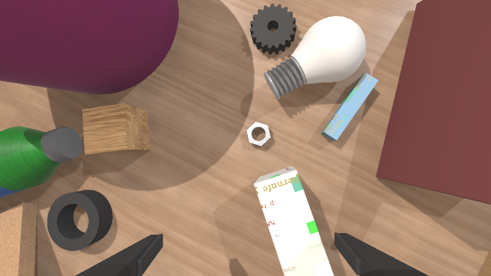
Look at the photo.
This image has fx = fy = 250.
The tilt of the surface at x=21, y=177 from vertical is 31°.
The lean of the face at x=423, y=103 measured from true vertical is 19°.
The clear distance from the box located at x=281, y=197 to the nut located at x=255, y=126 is 2.5 cm.
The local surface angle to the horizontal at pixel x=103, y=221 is 90°.
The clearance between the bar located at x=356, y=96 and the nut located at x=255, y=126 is 4.5 cm.
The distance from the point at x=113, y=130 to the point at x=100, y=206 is 7.8 cm.
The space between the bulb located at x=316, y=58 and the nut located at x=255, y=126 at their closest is 2.5 cm.
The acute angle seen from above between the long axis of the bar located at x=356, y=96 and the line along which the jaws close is 55°.
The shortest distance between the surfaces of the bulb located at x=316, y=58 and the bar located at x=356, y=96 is 0.9 cm.
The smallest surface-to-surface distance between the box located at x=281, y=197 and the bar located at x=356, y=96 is 3.9 cm.
